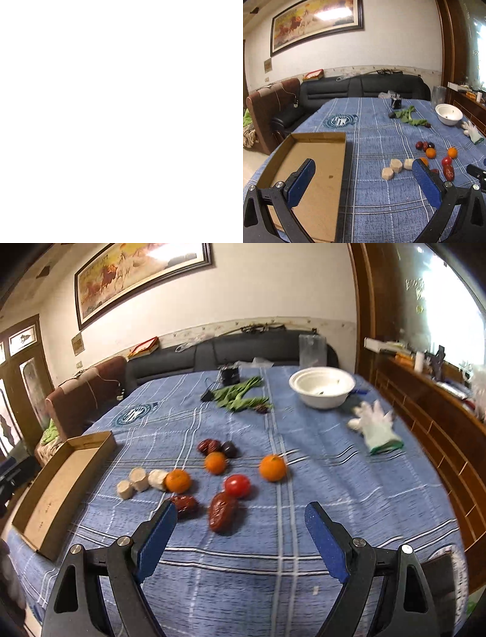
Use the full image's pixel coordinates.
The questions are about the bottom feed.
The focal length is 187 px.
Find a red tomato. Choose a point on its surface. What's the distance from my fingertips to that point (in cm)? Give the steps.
Where the fingertips would meet: pixel (241, 503), depth ≈ 12.9 cm
Red tomato: pixel (238, 486), depth ≈ 21.2 cm
Ahead = object depth − fingertip depth = 21.2 − 12.9 = 8.3 cm
Right of the fingertips ≈ -0.3 cm
Down from the fingertips ≈ 0.2 cm
Distance = √(ahead² + right² + down²) = √(8.3² + (-0.3)² + 0.2²) = 8.3 cm
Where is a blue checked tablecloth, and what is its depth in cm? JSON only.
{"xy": [273, 571], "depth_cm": 14.2}
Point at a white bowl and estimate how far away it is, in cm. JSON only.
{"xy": [322, 387], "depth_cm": 41.0}
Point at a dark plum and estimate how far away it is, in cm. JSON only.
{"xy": [229, 449], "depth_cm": 28.0}
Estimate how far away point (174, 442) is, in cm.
33.4
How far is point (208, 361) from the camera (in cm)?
127.1
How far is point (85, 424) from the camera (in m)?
1.193
